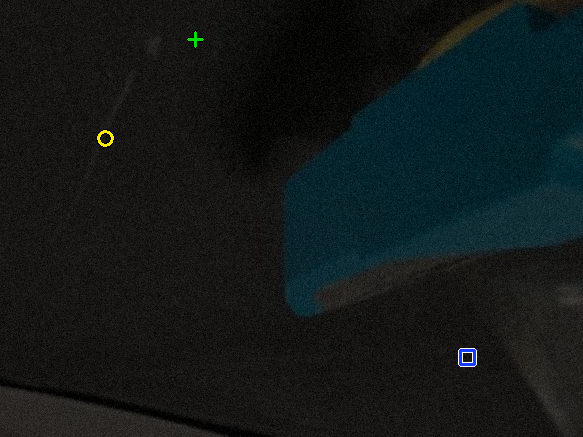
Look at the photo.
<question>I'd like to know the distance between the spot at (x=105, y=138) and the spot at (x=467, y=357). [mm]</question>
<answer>Around 163 millimetres.</answer>
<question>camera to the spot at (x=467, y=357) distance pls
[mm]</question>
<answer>273 millimetres or so.</answer>
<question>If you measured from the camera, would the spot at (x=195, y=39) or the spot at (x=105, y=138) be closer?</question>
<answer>That would be the spot at (x=195, y=39).</answer>
